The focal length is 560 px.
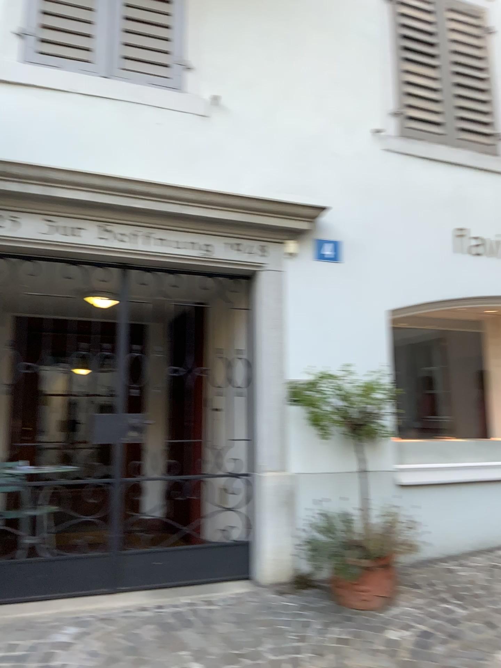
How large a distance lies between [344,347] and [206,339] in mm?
1610

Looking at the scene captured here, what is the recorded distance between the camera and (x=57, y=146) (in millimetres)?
3352

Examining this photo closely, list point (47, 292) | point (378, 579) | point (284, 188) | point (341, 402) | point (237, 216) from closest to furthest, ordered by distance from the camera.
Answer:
point (378, 579) < point (341, 402) < point (237, 216) < point (284, 188) < point (47, 292)

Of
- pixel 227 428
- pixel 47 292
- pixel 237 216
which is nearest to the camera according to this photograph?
pixel 237 216

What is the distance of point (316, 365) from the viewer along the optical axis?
11.9 feet

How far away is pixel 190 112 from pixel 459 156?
210 centimetres

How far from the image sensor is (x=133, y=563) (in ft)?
10.6

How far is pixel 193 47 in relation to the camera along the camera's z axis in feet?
12.4

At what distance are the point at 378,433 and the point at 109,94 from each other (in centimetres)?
276

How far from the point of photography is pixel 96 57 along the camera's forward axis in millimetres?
3521

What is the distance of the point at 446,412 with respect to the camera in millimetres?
4039

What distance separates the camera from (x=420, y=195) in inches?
162

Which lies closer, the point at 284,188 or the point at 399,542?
the point at 399,542

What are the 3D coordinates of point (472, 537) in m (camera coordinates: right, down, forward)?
(1.52, 1.43, 3.80)

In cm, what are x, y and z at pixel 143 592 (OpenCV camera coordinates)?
(-61, 154, 323)

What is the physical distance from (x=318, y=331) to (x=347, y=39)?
2.25m

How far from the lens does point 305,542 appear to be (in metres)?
3.39

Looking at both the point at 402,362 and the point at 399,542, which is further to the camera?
the point at 402,362

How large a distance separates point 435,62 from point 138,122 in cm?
246

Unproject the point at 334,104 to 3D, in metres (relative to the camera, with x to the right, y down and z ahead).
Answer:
(0.61, -1.60, 4.03)

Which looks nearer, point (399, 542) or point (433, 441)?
point (399, 542)

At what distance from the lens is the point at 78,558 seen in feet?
10.4

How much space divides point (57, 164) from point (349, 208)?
76.3 inches
